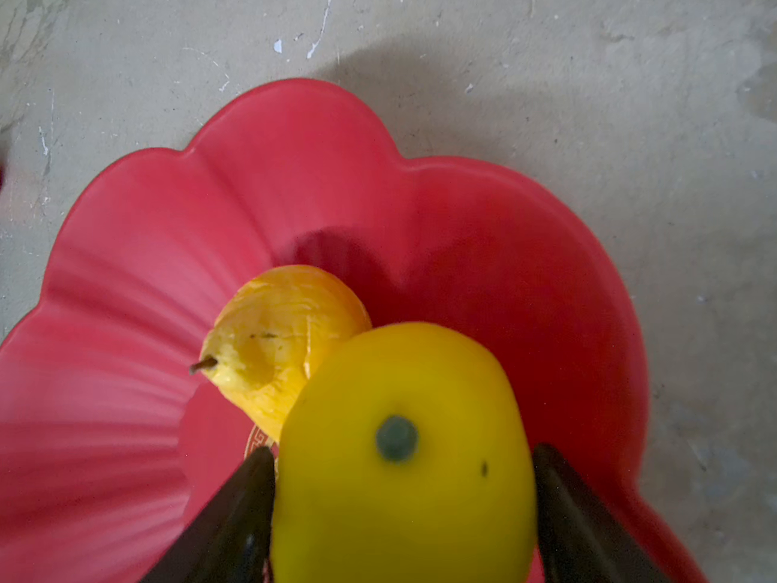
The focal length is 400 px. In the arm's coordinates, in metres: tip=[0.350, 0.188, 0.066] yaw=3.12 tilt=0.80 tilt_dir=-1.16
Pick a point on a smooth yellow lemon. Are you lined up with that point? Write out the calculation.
Smooth yellow lemon: at (406, 485)
Going straight down, the gripper lands at: (394, 471)
Error right in the picture ≈ 0.012 m
Error up in the picture ≈ 0.004 m
Picture right, in the arm's axes = (cos(yaw), sin(yaw)) = (cos(3.12), sin(3.12)) = (-1.000, 0.022)
Picture up, in the arm's axes = (-sin(yaw), cos(yaw)) = (-0.022, -1.000)
Move = error right × picture right + error up × picture up = 0.012 × (-1.000, 0.022) + 0.004 × (-0.022, -1.000) = (-0.012, -0.004) m
Target = tip + move = (0.350, 0.188) + (-0.012, -0.004) = (0.338, 0.184) m
Distance to move = √((-0.012)² + (-0.004)²) = 0.013 m
Lined up (within 0.02 m)? 0.013 < 0.02, so yes
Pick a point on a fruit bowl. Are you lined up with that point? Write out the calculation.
Fruit bowl: at (106, 440)
Going straight down, the gripper lands at: (394, 471)
Error right in the picture ≈ -0.152 m
Error up in the picture ≈ -0.010 m (as if seen from straight overhead; perspective puts the point's pixel above the landing spot)
Picture right, in the arm's axes = (cos(yaw), sin(yaw)) = (cos(3.12), sin(3.12)) = (-1.000, 0.022)
Picture up, in the arm's axes = (-sin(yaw), cos(yaw)) = (-0.022, -1.000)
Move = error right × picture right + error up × picture up = -0.152 × (-1.000, 0.022) + (-0.010) × (-0.022, -1.000) = (0.152, 0.007) m
Target = tip + move = (0.350, 0.188) + (0.152, 0.007) = (0.502, 0.195) m
Distance to move = √(0.152² + 0.007²) = 0.152 m
Lined up (within 0.02 m)? 0.152 ≥ 0.02, so no
